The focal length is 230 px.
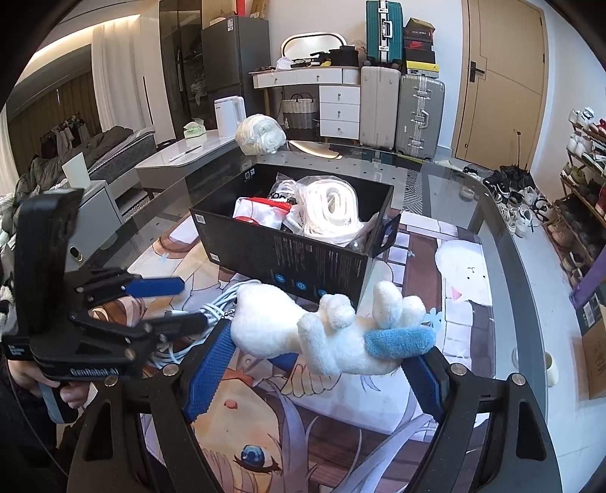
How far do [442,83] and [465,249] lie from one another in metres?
1.726

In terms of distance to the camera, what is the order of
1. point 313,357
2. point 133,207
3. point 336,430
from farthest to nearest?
point 133,207 > point 336,430 > point 313,357

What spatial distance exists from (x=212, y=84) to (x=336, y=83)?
4.315ft

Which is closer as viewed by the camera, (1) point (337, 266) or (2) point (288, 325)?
(2) point (288, 325)

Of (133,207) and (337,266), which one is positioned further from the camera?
(133,207)

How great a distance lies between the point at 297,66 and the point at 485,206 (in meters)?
2.034

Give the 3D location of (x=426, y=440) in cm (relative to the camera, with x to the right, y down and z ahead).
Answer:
(8.3, 13.1, 11.9)

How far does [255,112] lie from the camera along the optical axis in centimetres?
190.6

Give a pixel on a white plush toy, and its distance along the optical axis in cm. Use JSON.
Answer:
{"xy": [333, 334], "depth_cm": 9.1}

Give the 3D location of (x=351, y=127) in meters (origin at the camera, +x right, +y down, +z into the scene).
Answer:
(0.312, -1.128, 1.700)

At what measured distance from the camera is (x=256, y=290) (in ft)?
0.372

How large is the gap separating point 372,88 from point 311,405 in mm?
1942

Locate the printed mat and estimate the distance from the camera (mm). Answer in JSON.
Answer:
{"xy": [303, 417], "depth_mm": 141}

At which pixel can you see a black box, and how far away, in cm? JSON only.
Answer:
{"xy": [303, 258], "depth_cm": 17.8}

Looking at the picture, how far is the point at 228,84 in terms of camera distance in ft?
5.405

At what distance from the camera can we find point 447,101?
4.930 feet

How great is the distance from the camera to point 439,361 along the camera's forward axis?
0.236 feet

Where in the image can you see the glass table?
[511, 266]

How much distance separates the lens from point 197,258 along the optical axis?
0.855ft

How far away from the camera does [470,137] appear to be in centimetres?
163.2

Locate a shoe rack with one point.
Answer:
(583, 182)

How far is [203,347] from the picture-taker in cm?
8.7
